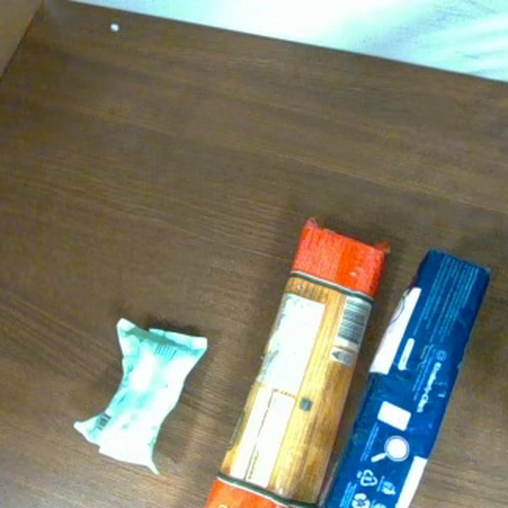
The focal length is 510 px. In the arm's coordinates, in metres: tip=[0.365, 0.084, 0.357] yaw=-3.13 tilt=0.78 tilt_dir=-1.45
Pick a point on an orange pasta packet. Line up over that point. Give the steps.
Orange pasta packet: at (301, 391)
Spot straight below the gripper: (318, 452)
Error right in the image ~ -0.013 m
Error up in the image ~ 0.049 m
Image right, in the arm's axes = (cos(yaw), sin(yaw)) = (cos(-3.13), sin(-3.13)) = (-1.000, -0.012)
Image up, in the arm's axes = (-sin(yaw), cos(yaw)) = (0.012, -1.000)
Move = error right * image right + error up * image up = -0.013 * (-1.000, -0.012) + 0.049 * (0.012, -1.000) = (0.014, -0.049) m
Goal = tip + move = (0.365, 0.084) + (0.014, -0.049) = (0.379, 0.035) m
Length of the move = sqrt(0.014**2 + (-0.049)**2) = 0.051 m
Already lined up (within 0.02 m)? 0.051 >= 0.02, so no
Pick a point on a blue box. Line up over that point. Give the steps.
Blue box: at (405, 416)
Spot straight below the gripper: (318, 452)
Error right in the image ~ 0.065 m
Error up in the image ~ 0.026 m
Image right, in the arm's axes = (cos(yaw), sin(yaw)) = (cos(-3.13), sin(-3.13)) = (-1.000, -0.012)
Image up, in the arm's axes = (-sin(yaw), cos(yaw)) = (0.012, -1.000)
Move = error right * image right + error up * image up = 0.065 * (-1.000, -0.012) + 0.026 * (0.012, -1.000) = (-0.065, -0.027) m
Goal = tip + move = (0.365, 0.084) + (-0.065, -0.027) = (0.300, 0.057) m
Length of the move = sqrt((-0.065)**2 + (-0.027)**2) = 0.070 m
Already lined up (within 0.02 m)? 0.070 >= 0.02, so no
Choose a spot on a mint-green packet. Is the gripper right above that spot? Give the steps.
Mint-green packet: at (145, 391)
Spot straight below the gripper: (318, 452)
Error right in the image ~ -0.148 m
Error up in the image ~ 0.048 m
Image right, in the arm's axes = (cos(yaw), sin(yaw)) = (cos(-3.13), sin(-3.13)) = (-1.000, -0.012)
Image up, in the arm's axes = (-sin(yaw), cos(yaw)) = (0.012, -1.000)
Move = error right * image right + error up * image up = -0.148 * (-1.000, -0.012) + 0.048 * (0.012, -1.000) = (0.149, -0.046) m
Goal = tip + move = (0.365, 0.084) + (0.149, -0.046) = (0.514, 0.038) m
Length of the move = sqrt(0.149**2 + (-0.046)**2) = 0.156 m
Lined up (within 0.02 m)? 0.156 >= 0.02, so no
